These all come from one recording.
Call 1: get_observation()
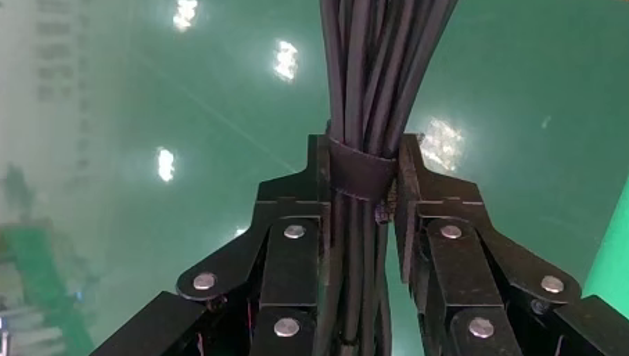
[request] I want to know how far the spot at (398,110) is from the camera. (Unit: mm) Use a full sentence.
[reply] The spot at (398,110) has a depth from the camera of 152 mm.
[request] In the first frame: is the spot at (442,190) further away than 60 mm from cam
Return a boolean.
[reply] true
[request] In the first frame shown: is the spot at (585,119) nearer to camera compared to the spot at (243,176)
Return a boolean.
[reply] true
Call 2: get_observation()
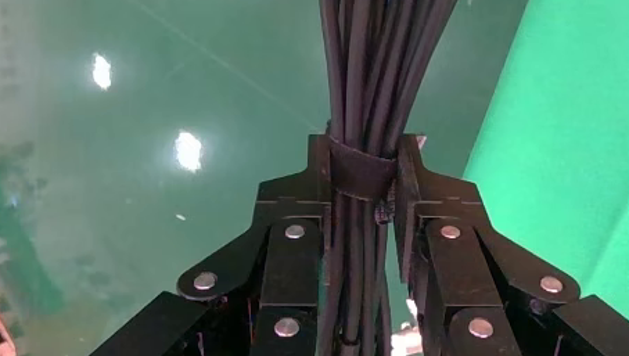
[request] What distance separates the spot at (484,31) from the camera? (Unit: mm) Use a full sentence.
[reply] The spot at (484,31) has a depth from the camera of 365 mm.
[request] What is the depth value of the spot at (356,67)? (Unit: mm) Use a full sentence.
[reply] The scene depth at the spot at (356,67) is 147 mm.
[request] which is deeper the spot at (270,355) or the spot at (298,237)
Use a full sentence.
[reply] Depth comparison of the spot at (270,355) and the spot at (298,237): the farther is the spot at (298,237).
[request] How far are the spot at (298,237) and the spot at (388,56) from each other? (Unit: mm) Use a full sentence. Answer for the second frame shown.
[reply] Measured point to point, the spot at (298,237) and the spot at (388,56) are 54 mm apart.
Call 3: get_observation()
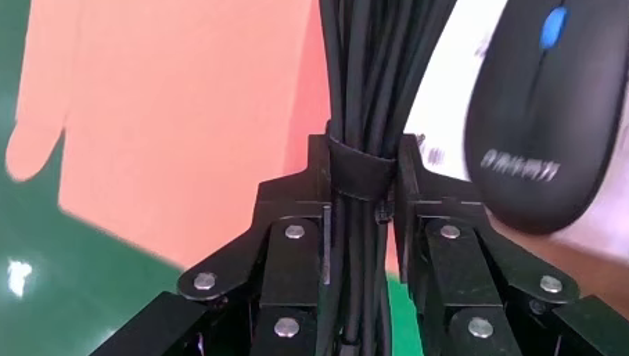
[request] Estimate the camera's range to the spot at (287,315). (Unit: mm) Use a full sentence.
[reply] The spot at (287,315) lies at roughly 99 mm from the camera.
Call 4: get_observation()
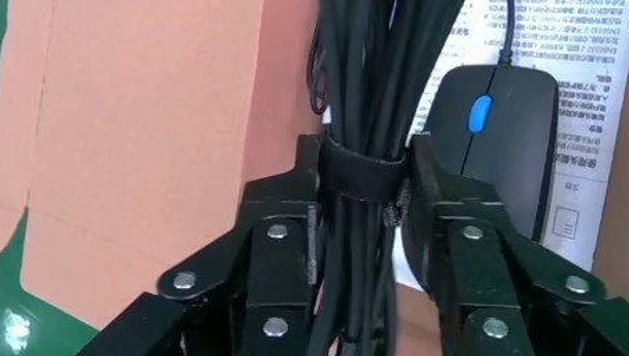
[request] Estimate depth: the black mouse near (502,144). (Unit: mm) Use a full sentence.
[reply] The black mouse near (502,144) lies at roughly 244 mm from the camera.
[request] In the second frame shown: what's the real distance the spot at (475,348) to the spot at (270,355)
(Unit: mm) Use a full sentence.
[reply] The actual distance between the spot at (475,348) and the spot at (270,355) is close to 31 mm.
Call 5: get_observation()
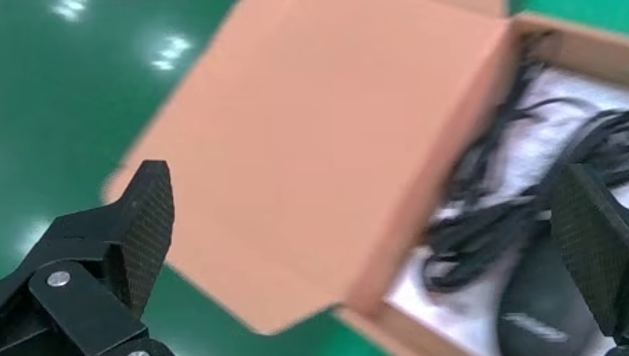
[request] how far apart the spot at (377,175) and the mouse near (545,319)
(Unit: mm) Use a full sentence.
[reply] Between the spot at (377,175) and the mouse near (545,319), the distance is 138 mm.
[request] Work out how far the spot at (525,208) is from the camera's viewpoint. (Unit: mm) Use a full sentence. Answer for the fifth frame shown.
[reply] The camera sees the spot at (525,208) at a depth of 376 mm.
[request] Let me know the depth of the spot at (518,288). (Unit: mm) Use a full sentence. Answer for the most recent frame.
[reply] From the lens, the spot at (518,288) is about 359 mm away.
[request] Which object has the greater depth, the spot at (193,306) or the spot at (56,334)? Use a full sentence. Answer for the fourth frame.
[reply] Between the spot at (56,334) and the spot at (193,306), the one that lies farther from the camera is the spot at (56,334).
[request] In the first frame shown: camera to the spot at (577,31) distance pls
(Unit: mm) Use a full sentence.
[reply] The spot at (577,31) appears at a camera distance of 394 mm.
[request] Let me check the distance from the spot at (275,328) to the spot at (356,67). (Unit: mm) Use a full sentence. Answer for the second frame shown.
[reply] The estimated distance from the spot at (356,67) to the spot at (275,328) is 74 mm.
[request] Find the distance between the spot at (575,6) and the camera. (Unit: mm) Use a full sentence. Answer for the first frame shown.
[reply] The spot at (575,6) is at a depth of 393 mm.
